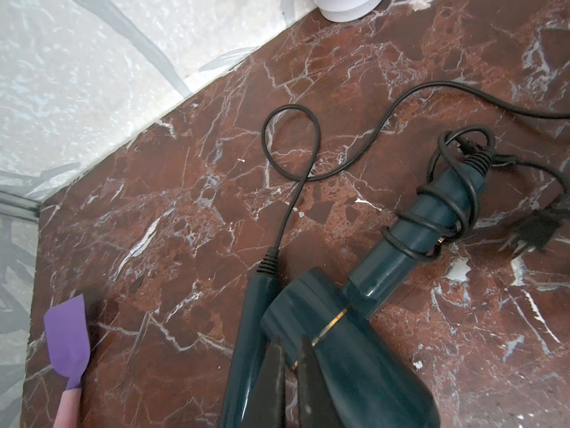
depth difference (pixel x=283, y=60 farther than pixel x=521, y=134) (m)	0.13
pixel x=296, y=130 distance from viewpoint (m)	0.29
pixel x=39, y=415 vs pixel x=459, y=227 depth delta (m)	0.14
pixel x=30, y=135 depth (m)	0.39
